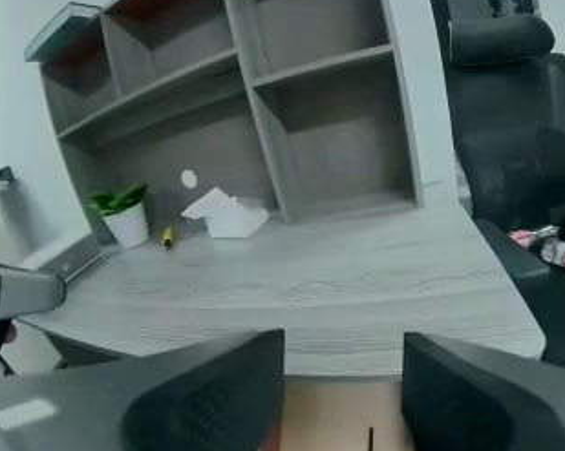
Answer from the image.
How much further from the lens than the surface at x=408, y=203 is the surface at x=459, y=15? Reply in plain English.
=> By about 188.3cm.
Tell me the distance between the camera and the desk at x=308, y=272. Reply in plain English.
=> It's 38.5cm away.
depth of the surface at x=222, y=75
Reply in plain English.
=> About 59.6cm from the camera.
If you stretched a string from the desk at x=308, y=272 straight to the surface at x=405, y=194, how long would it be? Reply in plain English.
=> It comes to 29.2cm.
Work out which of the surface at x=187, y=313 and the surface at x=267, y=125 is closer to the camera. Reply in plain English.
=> It looks like the surface at x=187, y=313 is nearer.
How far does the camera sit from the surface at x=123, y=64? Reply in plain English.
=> 55.9cm or so.
